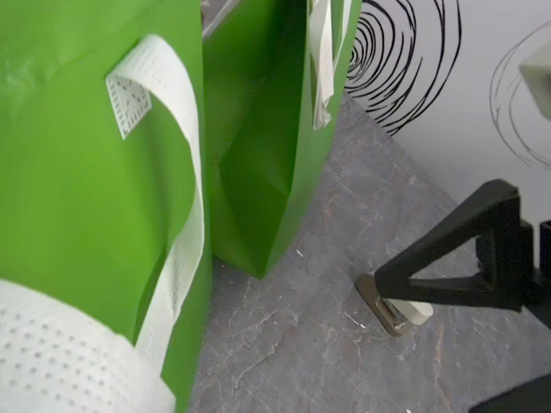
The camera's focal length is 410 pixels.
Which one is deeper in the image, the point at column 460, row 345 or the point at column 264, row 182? the point at column 460, row 345
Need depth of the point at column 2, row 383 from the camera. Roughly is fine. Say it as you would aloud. sixty-five millimetres
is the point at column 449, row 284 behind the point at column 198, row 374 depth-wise no
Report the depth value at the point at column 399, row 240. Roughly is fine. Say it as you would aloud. five hundred fifty-nine millimetres
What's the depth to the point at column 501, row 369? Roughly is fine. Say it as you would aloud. five hundred twenty millimetres
